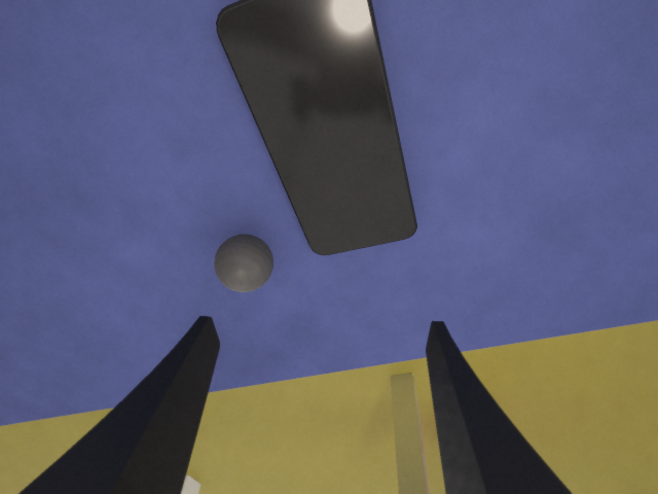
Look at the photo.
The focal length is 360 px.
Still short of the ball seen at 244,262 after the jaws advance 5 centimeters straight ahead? Yep.
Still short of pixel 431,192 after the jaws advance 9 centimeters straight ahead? Yep.
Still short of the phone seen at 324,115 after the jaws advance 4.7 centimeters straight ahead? Yep.
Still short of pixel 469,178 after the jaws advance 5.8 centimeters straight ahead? Yep.
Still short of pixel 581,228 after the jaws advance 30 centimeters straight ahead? Nope.
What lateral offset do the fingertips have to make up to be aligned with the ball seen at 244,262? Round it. 6 centimeters to the left.
